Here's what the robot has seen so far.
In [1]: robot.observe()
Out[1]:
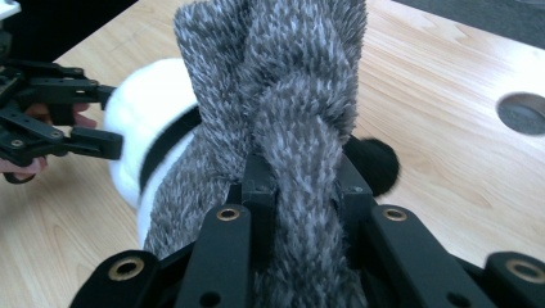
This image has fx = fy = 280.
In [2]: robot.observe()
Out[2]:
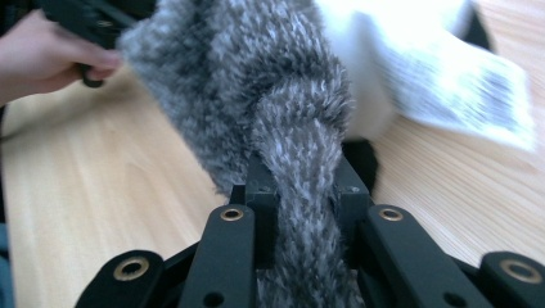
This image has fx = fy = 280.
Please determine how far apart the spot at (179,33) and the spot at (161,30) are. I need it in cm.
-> 0.5 cm
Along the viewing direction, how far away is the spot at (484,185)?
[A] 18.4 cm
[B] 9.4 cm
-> A
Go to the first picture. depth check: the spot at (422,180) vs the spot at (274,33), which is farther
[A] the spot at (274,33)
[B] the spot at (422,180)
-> B
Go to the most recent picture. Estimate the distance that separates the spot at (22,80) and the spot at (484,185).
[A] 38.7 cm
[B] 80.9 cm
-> A
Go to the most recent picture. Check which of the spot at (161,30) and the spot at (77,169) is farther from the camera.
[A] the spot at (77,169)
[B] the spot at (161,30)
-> A
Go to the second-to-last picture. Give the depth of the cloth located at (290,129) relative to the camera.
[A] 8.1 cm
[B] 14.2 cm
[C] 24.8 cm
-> A
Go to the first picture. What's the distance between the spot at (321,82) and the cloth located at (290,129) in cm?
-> 1.7 cm
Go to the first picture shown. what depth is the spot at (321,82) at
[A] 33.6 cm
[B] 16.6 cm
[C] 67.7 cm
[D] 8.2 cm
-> D
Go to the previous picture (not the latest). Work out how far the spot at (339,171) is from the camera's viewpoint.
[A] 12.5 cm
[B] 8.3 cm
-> B
